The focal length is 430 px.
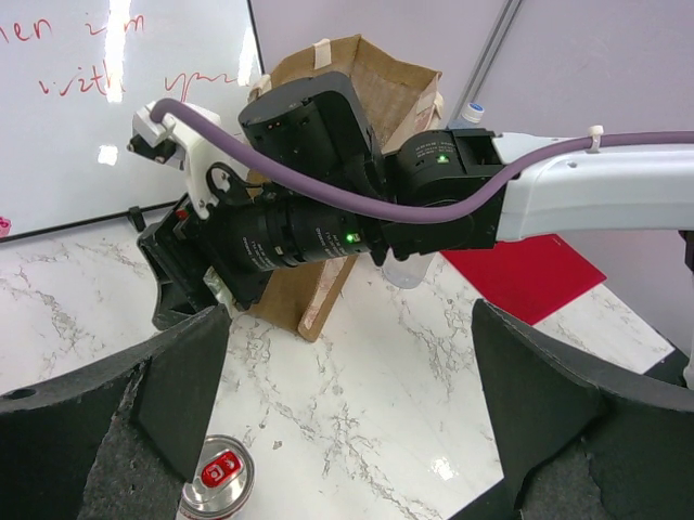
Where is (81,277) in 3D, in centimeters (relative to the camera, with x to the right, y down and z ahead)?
(-32.3, 1.9, 50.1)

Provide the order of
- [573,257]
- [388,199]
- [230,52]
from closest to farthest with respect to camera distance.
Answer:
[388,199], [230,52], [573,257]

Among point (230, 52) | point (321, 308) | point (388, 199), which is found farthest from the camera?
point (230, 52)

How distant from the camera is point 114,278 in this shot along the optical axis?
1.680 ft

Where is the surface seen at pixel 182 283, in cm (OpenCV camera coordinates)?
(-11.8, 1.5, 29.3)

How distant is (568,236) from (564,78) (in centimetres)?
32.5

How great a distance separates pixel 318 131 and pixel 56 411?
0.670ft

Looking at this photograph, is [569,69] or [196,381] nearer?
[196,381]

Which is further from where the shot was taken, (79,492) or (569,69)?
(569,69)

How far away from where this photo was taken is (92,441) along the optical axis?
2.82 inches

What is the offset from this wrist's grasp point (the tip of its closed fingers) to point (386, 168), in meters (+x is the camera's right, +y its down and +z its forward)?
(0.025, -0.084, 0.147)

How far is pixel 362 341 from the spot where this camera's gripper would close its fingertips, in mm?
410

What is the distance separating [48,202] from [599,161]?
0.578 meters

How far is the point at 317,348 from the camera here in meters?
0.522

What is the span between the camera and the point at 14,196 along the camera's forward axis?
488mm

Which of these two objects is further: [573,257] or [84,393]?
[573,257]

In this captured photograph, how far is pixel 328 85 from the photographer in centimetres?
23.5

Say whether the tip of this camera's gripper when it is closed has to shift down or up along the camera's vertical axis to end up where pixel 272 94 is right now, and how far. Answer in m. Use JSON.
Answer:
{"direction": "up", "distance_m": 0.118}

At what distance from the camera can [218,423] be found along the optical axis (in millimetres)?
426

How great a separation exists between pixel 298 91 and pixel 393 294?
0.420 metres

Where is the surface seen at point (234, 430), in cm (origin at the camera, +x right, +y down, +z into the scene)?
(-12.0, 17.0, 42.5)

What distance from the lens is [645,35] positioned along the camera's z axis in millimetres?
732

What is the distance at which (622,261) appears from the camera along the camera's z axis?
82.7 cm

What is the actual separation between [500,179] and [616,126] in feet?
2.366

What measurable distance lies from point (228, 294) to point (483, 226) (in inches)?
7.60

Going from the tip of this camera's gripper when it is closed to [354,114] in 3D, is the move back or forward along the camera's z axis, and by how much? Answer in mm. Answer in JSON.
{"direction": "forward", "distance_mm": 88}

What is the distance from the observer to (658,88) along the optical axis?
28.81 inches
